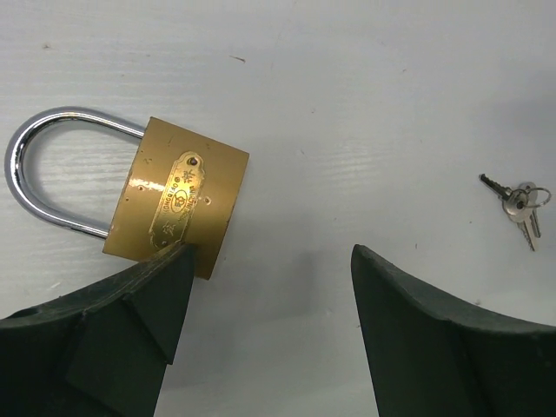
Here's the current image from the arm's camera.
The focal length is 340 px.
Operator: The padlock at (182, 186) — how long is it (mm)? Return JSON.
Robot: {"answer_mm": 104}
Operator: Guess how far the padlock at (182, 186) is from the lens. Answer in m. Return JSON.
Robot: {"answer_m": 0.160}
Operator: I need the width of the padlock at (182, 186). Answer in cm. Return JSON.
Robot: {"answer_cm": 5.6}
